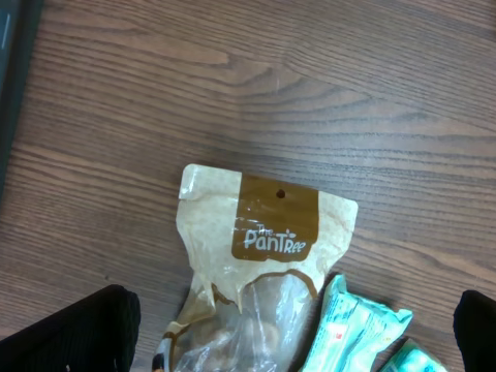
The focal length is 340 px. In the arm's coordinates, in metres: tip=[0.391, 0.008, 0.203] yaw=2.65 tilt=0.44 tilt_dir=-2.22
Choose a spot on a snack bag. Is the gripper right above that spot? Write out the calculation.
Snack bag: at (266, 228)
Spot straight below the gripper: (276, 227)
Error right in the picture ~ -0.008 m
Error up in the picture ~ -0.001 m
Picture right, in the arm's axes = (cos(yaw), sin(yaw)) = (cos(2.65), sin(2.65)) = (-0.882, 0.472)
Picture up, in the arm's axes = (-sin(yaw), cos(yaw)) = (-0.472, -0.882)
Move = error right * picture right + error up * picture up = -0.008 * (-0.882, 0.472) + (-0.001) * (-0.472, -0.882) = (0.008, -0.003) m
New position = tip + move = (0.391, 0.008) + (0.008, -0.003) = (0.399, 0.005) m
Length of the move = sqrt(0.008**2 + (-0.003)**2) = 0.009 m
Lined up (within 0.02 m)? 0.009 < 0.02, so yes
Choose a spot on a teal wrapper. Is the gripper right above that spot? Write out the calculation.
Teal wrapper: at (362, 326)
Spot straight below the gripper: (276, 227)
Error right in the picture ~ 0.072 m
Error up in the picture ~ -0.084 m
Picture right, in the arm's axes = (cos(yaw), sin(yaw)) = (cos(2.65), sin(2.65)) = (-0.882, 0.472)
Picture up, in the arm's axes = (-sin(yaw), cos(yaw)) = (-0.472, -0.882)
Move = error right * picture right + error up * picture up = 0.072 * (-0.882, 0.472) + (-0.084) * (-0.472, -0.882) = (-0.024, 0.108) m
New position = tip + move = (0.391, 0.008) + (-0.024, 0.108) = (0.367, 0.116) m
Length of the move = sqrt((-0.024)**2 + 0.108**2) = 0.111 m
Lined up (within 0.02 m)? 0.111 >= 0.02, so no
